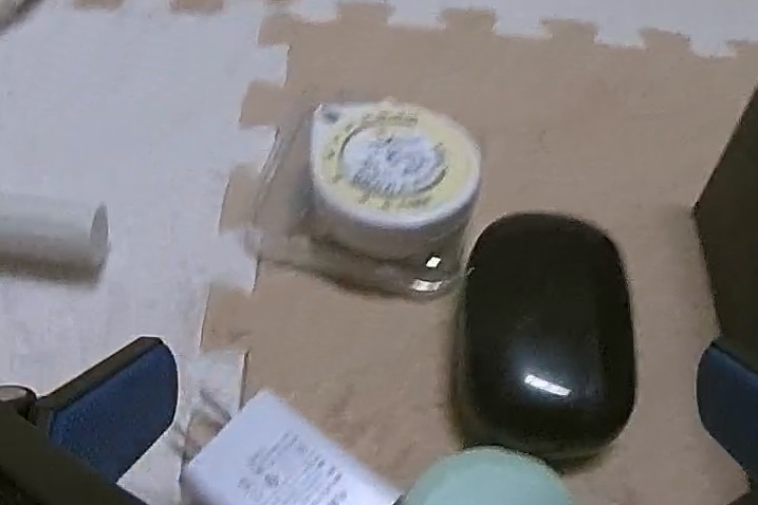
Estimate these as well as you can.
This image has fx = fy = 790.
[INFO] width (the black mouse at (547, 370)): 5.1 centimeters
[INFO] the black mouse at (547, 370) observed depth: 20.7 centimeters
